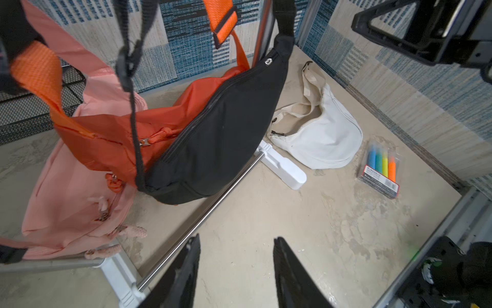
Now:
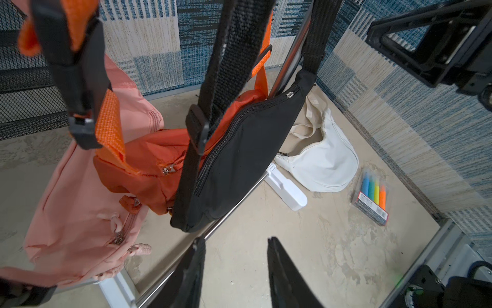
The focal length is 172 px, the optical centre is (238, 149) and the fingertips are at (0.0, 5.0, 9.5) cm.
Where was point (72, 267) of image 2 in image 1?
[54, 239]
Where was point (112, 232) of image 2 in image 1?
[98, 211]
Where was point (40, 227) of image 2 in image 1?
[35, 212]
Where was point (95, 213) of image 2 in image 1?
[86, 198]
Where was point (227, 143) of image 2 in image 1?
[205, 118]
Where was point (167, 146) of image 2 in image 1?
[142, 122]
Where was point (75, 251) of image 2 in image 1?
[60, 227]
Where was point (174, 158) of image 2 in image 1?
[150, 134]
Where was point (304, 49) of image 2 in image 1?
[275, 8]
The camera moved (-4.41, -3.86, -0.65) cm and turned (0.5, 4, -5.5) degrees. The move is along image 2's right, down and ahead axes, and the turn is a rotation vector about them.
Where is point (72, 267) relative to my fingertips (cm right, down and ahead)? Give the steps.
In image 1: (54, 239)
Lens distortion: small
Corrected for the turn = (54, 239) rotated by (-0.5, -4, 5.5) degrees = (16, 228)
Shift in x = 16 - 72 = -56 px
Pixels from centre = 16 - 238 = -222 px
Depth = (focal length * move right - pixels from centre * move ahead) / shift = (172 * (-4.41) - (-222) * (-0.65)) / (-56) = (-758.52 - 144.3) / (-56) = -902.82 / (-56) = 16.1 cm
Right of the camera ~ -15.5 cm
Down from the camera ~ 10.4 cm
Offset = (right, down, depth) - fingertips = (-15.5, 10.4, 16.1) - (0.0, 5.0, 9.5) = (-15.5, 5.4, 6.6) cm
Between the fingers? no
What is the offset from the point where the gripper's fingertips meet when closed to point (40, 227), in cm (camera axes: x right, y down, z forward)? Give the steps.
In image 1: (35, 212)
Lens distortion: small
Corrected for the turn = (35, 212) rotated by (-0.5, -4, 5.5) degrees = (-3, 197)
Shift in x = -3 - 40 = -43 px
Pixels from centre = -3 - 238 = -241 px
Depth = (focal length * move right - pixels from centre * move ahead) / shift = (172 * (-4.41) - (-241) * (-0.65)) / (-43) = (-758.52 - 156.65) / (-43) = -915.17 / (-43) = 21.3 cm
Right of the camera ~ -24.6 cm
Down from the camera ~ 9.0 cm
Offset = (right, down, depth) - fingertips = (-24.6, 9.0, 21.3) - (0.0, 5.0, 9.5) = (-24.6, 4.0, 11.8) cm
Between the fingers? no
